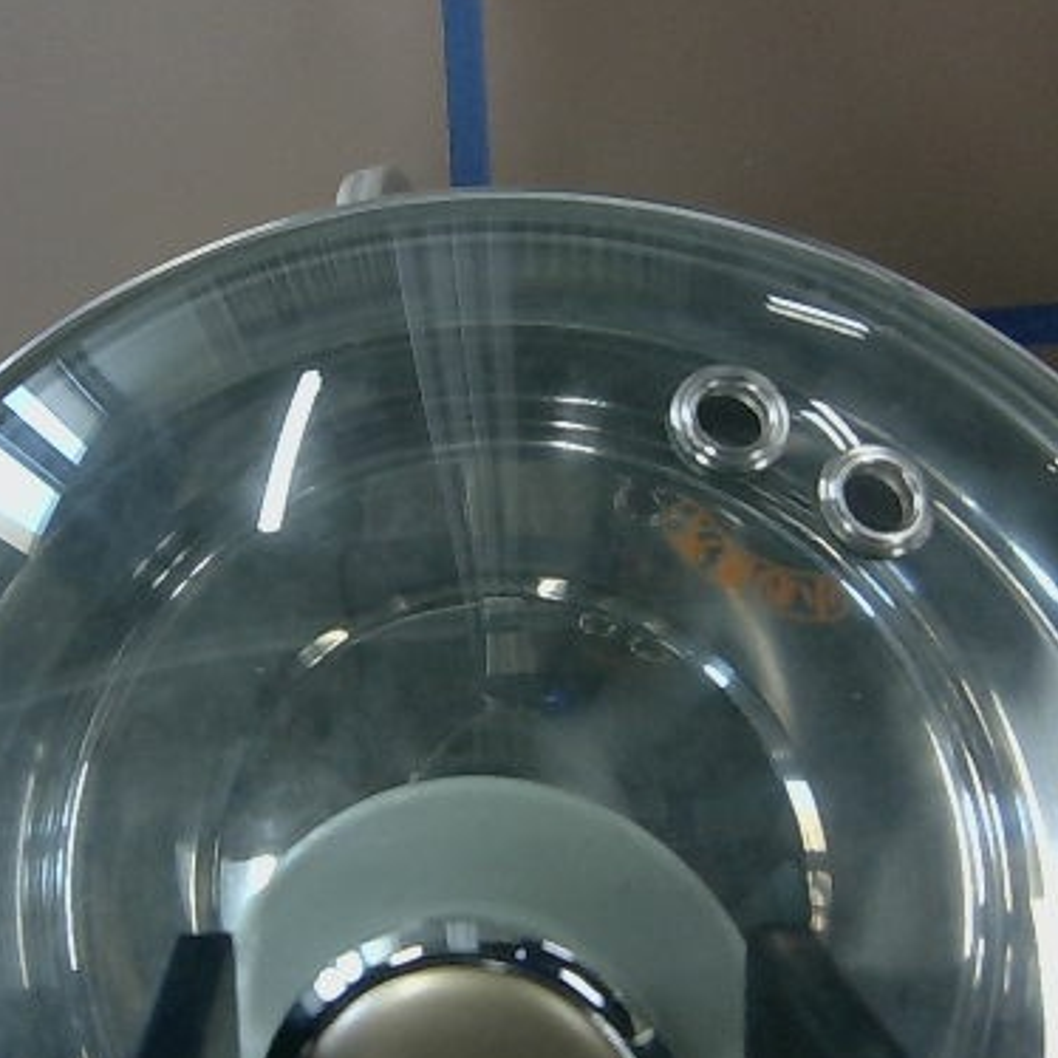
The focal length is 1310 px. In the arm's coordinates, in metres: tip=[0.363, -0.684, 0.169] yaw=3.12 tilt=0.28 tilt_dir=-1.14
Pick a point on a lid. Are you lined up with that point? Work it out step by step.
Lid: at (660, 516)
Spot straight below the gripper: (487, 992)
Gap right in the picture ~ 0.031 m
Gap up in the picture ~ 0.073 m
Picture right, in the arm's axes = (cos(yaw), sin(yaw)) = (cos(3.12), sin(3.12)) = (-1.000, 0.022)
Picture up, in the arm's axes = (-sin(yaw), cos(yaw)) = (-0.022, -1.000)
Move = gap right * picture right + gap up * picture up = 0.031 * (-1.000, 0.022) + 0.073 * (-0.022, -1.000) = (-0.033, -0.072) m
Target = tip + move = (0.363, -0.684) + (-0.033, -0.072) = (0.330, -0.756) m
Length of the move = sqrt((-0.033)**2 + (-0.072)**2) = 0.079 m
Lined up (within 0.02 m)? 0.079 >= 0.02, so no
